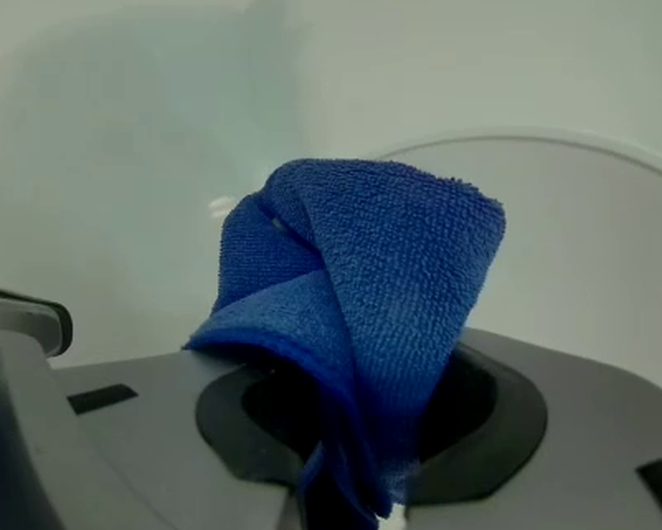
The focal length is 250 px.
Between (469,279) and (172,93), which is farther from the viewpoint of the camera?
(172,93)

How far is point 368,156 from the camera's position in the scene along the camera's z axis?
0.406 metres

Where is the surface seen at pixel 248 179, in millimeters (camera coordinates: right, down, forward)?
(-216, -209, 607)

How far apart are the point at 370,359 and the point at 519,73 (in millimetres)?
365

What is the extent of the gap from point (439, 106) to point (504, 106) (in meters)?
0.095

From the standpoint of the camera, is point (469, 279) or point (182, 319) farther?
point (182, 319)

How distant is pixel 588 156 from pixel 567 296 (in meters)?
0.206

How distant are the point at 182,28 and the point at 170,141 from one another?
0.903 feet

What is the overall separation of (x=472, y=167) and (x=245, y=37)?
2.138 feet

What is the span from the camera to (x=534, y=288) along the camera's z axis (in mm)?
306

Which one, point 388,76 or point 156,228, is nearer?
point 388,76

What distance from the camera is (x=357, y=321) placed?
0.258 ft

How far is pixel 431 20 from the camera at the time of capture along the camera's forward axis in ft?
0.736

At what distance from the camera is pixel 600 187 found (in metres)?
0.196

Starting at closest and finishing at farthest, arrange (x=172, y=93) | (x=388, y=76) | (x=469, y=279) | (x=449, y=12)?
(x=469, y=279) → (x=449, y=12) → (x=388, y=76) → (x=172, y=93)

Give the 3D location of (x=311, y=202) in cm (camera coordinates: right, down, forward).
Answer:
(-0.8, -2.5, 9.8)

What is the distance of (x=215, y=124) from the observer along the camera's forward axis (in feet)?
1.694

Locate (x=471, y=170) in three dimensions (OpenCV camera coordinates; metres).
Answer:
(0.204, -0.131, 0.306)

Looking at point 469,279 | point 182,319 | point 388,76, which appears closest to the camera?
point 469,279

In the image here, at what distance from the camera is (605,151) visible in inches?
6.72

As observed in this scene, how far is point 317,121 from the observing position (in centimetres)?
44.6

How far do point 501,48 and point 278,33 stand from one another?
477 millimetres

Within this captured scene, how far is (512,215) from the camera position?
29.2cm
